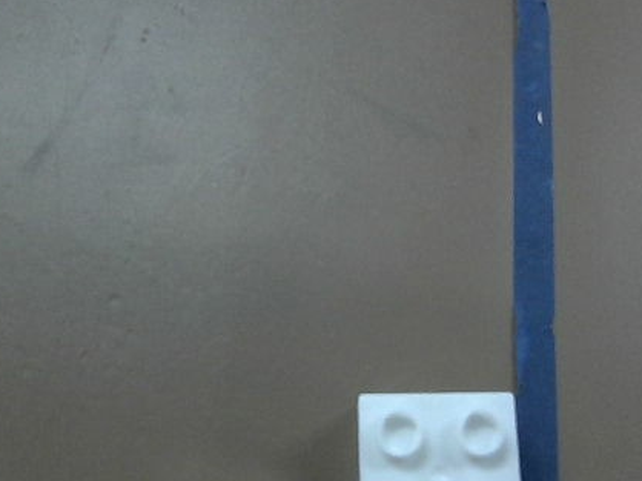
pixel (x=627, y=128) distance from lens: 7.2 inches
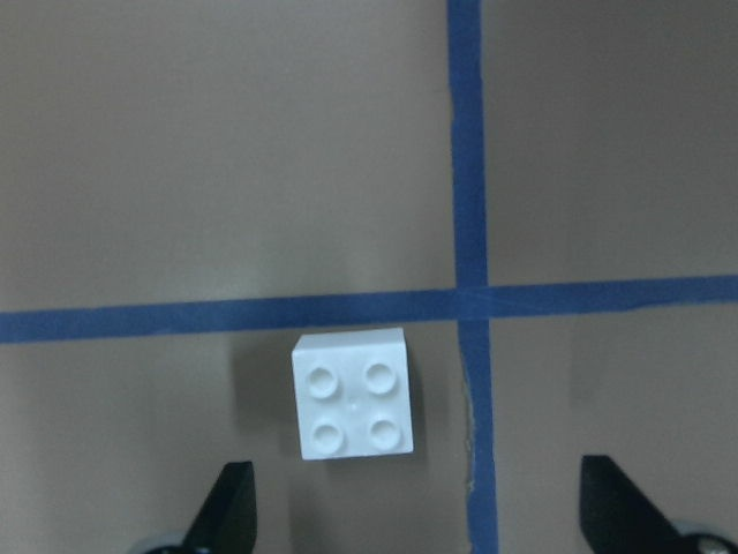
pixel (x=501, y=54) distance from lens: 6.3 inches
